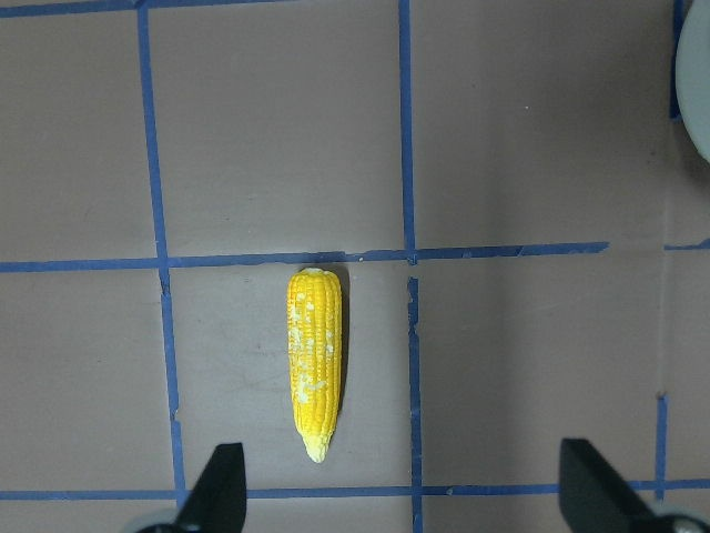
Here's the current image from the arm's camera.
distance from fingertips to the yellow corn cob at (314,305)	0.291 metres
